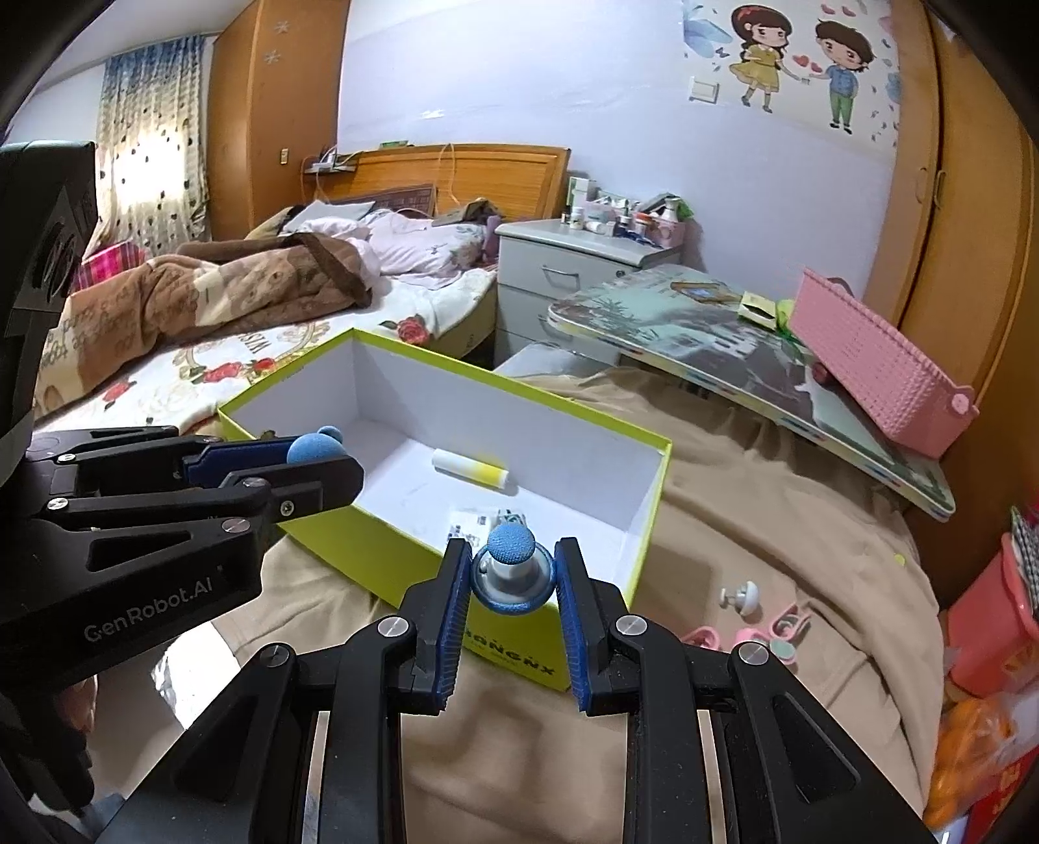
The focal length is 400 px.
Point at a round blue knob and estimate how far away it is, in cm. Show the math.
Position in the image: (510, 543)
Endpoints: (487, 543), (535, 543)
Apparent size = 535 - 487 = 48 px
Physical size: about 1.3 cm
Depth = focal length * physical size / apparent size = 400 * 1.3 / 48 = 10.8 cm
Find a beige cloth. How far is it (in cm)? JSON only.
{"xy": [510, 766], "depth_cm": 16.8}
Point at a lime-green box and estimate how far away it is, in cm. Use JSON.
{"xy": [586, 472], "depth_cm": 29.3}
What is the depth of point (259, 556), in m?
0.08
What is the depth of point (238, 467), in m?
0.12
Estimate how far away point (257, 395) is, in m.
0.24
